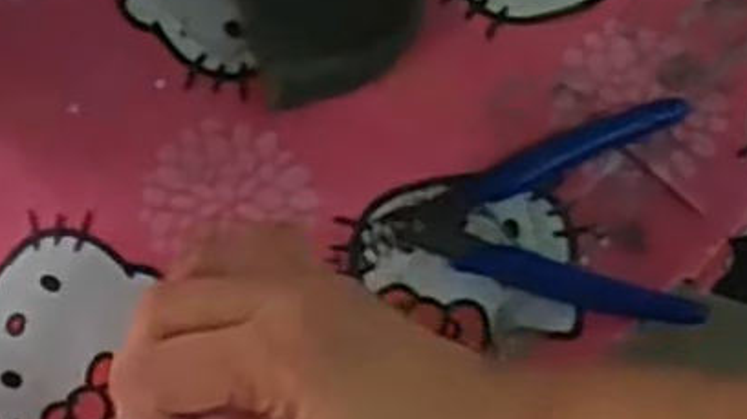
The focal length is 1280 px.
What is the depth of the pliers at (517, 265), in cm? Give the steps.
Edge pixels: (390, 217), (707, 313)
Real span across the view: about 12.3 cm
Span in the image = sqrt((707 - 390)^2 + (313 - 217)^2) = 331 px
Distance from the camera = focal length * real span / span in the image = 1280 * 12.3 / 331 = 47.6 cm
